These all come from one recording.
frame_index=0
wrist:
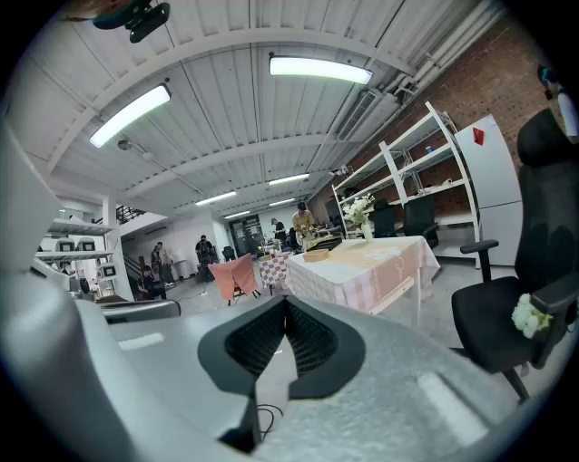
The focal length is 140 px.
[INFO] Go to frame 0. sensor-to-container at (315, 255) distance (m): 0.81
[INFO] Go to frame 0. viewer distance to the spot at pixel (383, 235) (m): 1.68
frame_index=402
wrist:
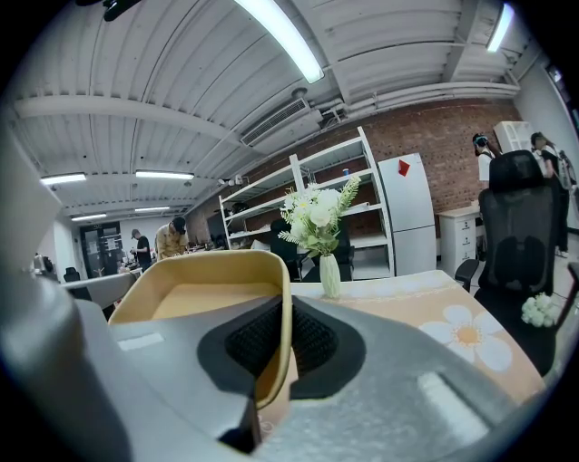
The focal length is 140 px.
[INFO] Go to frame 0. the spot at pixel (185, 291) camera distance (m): 3.45
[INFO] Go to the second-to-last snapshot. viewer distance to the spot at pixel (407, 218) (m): 1.53
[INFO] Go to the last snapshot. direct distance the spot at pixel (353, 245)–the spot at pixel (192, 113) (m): 2.89
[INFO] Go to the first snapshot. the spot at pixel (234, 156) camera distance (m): 2.32
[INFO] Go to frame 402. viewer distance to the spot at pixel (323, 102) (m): 1.70
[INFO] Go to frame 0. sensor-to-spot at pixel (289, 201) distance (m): 5.77
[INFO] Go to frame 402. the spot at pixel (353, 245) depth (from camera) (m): 1.63
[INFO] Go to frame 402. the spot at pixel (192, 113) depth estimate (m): 1.33
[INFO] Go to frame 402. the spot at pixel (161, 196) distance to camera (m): 3.40
